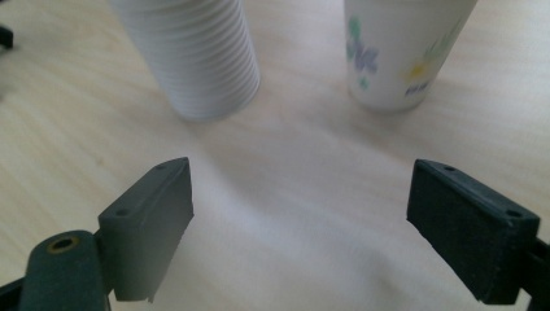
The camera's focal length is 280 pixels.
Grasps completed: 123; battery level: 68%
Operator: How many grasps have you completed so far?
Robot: I have completed 123 grasps so far.
Operator: The point at column 44, row 114 is how far from the single flower-printed paper cup at column 398, row 49? In cm, please. Answer in JSON.
Robot: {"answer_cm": 27.4}
Operator: Which of these is closer to the viewer: the point at column 44, row 114 or the point at column 301, row 165? Answer in JSON.
Robot: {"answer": "point at column 301, row 165"}
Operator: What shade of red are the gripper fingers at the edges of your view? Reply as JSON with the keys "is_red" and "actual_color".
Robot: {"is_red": false, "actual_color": "black or dark grey"}
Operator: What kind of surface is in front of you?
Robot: A light wood-grain tabletop
Operator: Can you tell how far the point at column 61, row 158 is from the camera? In cm, please. Answer in JSON.
Robot: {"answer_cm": 20.2}
Operator: How much farther from the viewer is the point at column 17, row 219 than the single flower-printed paper cup at column 398, row 49? In cm, please. Answer in JSON.
Robot: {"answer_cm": 3.5}
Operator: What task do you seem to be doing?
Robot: Probably reaching for cups
